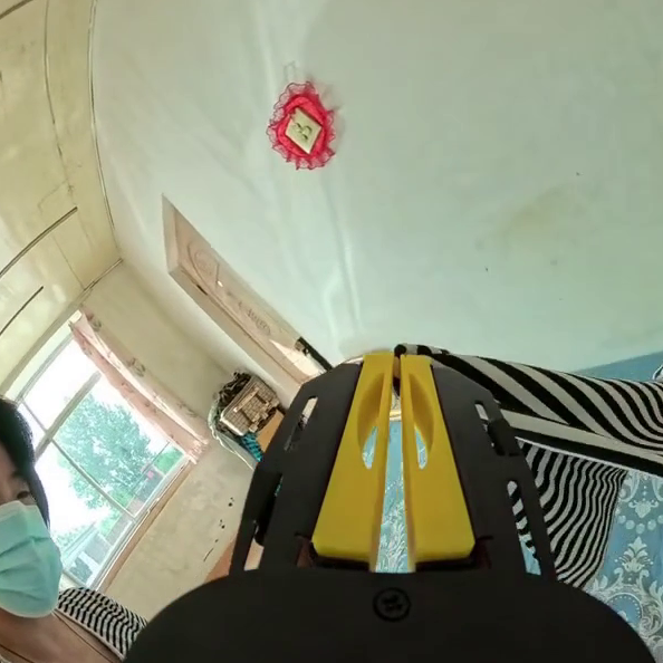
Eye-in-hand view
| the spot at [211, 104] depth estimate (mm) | 877 |
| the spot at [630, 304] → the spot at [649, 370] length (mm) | 167 |
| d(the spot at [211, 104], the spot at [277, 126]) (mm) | 324 |
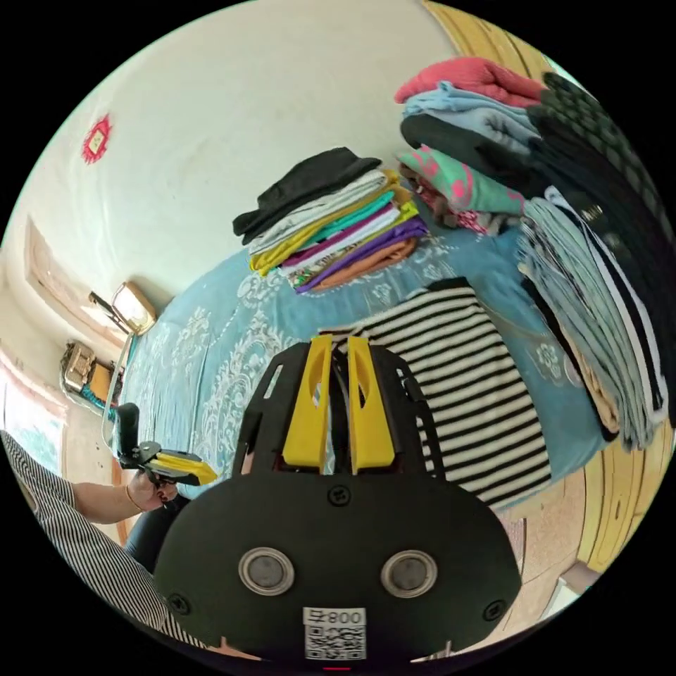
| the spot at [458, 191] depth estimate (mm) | 235 |
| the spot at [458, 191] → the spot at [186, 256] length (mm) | 1056 |
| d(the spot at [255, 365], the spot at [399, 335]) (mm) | 286 |
